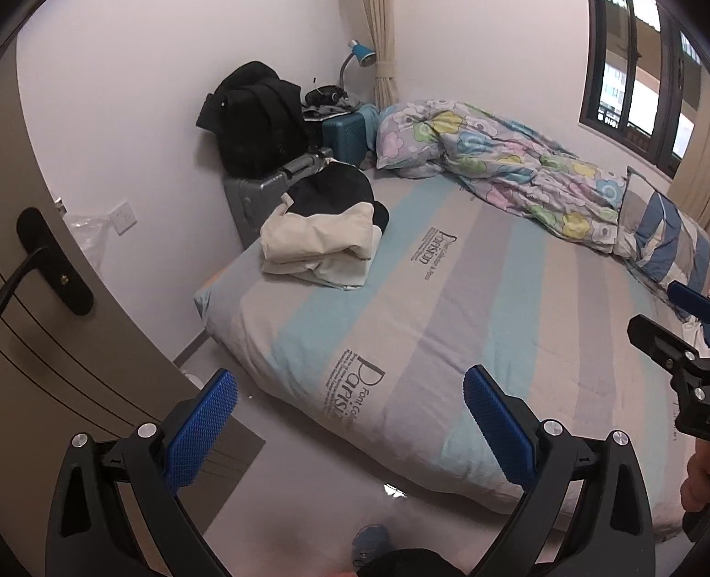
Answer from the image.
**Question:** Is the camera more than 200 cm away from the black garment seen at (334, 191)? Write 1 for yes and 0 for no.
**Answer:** 0

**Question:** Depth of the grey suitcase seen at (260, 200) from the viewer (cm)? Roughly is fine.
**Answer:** 97 cm.

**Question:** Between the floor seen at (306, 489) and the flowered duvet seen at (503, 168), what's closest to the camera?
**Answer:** The floor.

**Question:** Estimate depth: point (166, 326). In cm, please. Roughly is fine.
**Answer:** 108 cm.

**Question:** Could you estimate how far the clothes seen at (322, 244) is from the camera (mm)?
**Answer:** 638 mm.

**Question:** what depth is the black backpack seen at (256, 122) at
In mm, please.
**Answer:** 823 mm.

